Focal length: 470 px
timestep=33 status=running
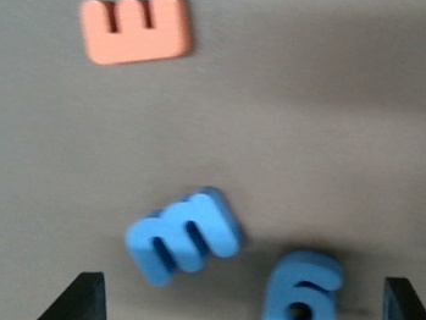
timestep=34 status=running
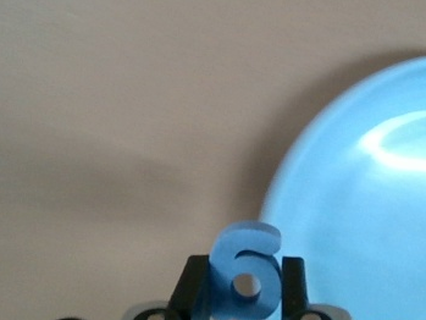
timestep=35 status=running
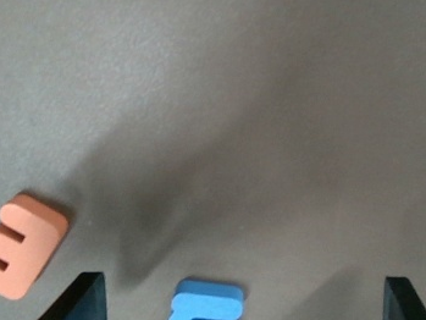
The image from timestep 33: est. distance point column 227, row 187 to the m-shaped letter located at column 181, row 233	2 centimeters
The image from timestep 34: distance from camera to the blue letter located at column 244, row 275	17 centimeters
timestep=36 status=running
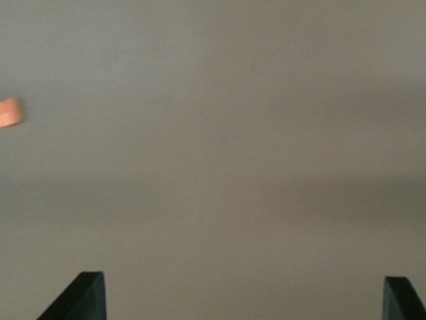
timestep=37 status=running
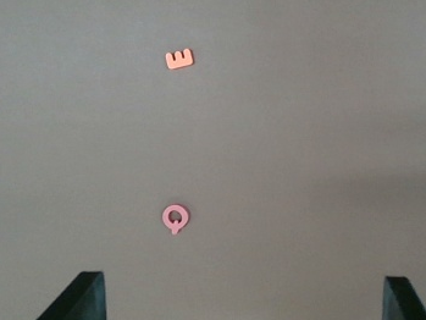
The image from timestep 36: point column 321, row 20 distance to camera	36 centimeters
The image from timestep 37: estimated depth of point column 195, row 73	60 centimeters
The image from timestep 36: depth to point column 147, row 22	37 centimeters
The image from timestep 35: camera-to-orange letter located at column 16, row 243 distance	16 centimeters
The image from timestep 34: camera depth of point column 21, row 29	22 centimeters
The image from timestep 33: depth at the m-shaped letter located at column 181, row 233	16 centimeters
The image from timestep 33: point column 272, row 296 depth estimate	16 centimeters
